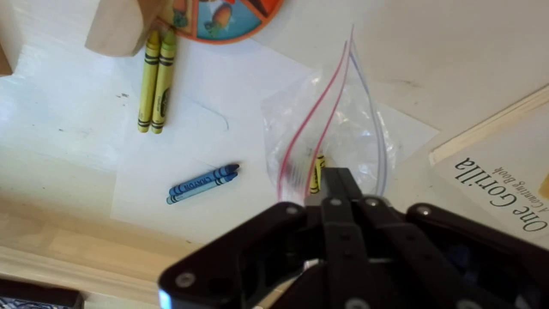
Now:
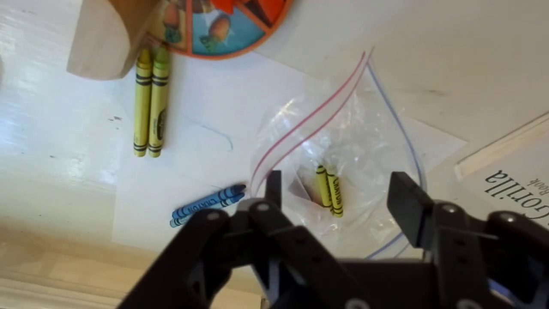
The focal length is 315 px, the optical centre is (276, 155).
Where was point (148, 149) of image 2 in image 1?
[151, 125]
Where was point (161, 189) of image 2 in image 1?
[160, 166]
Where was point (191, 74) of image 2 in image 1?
[194, 57]
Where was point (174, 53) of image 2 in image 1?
[181, 37]
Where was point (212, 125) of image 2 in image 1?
[210, 105]
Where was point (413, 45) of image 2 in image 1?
[391, 39]
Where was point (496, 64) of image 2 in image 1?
[463, 60]
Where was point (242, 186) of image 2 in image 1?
[236, 166]
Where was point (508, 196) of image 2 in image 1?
[476, 183]
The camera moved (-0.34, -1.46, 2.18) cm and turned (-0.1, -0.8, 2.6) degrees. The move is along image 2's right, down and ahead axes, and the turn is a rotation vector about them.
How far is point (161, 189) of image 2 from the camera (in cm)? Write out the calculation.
Match in image 1: (160, 166)
Lens distortion: small
Corrected for the turn = (160, 166) rotated by (0.1, 0.8, -2.6) degrees = (166, 171)
Parallax in y = 171 - 189 = -18 px
Pixels from centre = 171 - 155 = 16 px
Depth = (focal length * move down - pixels from centre * move ahead) / parallax = (315 * (-1.46) - 16 * 2.18) / (-18) = (-459.9 - 34.88) / (-18) = -494.78 / (-18) = 27.5 cm
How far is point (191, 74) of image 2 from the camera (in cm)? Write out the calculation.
Match in image 1: (194, 57)
Lens distortion: small
Corrected for the turn = (194, 57) rotated by (0.1, 0.8, -2.6) degrees = (194, 60)
Parallax in y = 60 - 74 = -14 px
Pixels from centre = 60 - 155 = -95 px
Depth = (focal length * move down - pixels from centre * move ahead) / parallax = (315 * (-1.46) - (-95) * 2.18) / (-14) = (-459.9 - (-207.1)) / (-14) = -252.8 / (-14) = 18.1 cm
